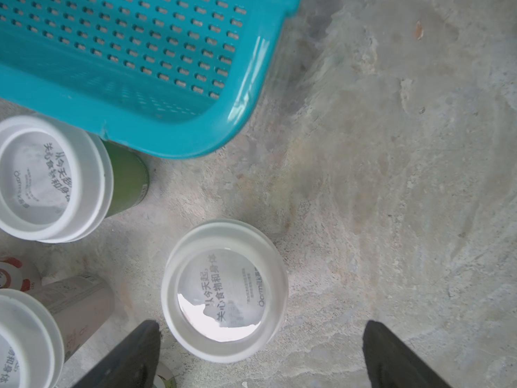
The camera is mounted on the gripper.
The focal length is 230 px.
> Direction in the image for moving the white-lidded plastic yogurt cup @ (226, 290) to the teal basket @ (139, 57)? Answer up or down.
Up
> Judging by the photo, is the white-lidded plastic yogurt cup more to the left or more to the right than the teal basket @ (139, 57)?
Right
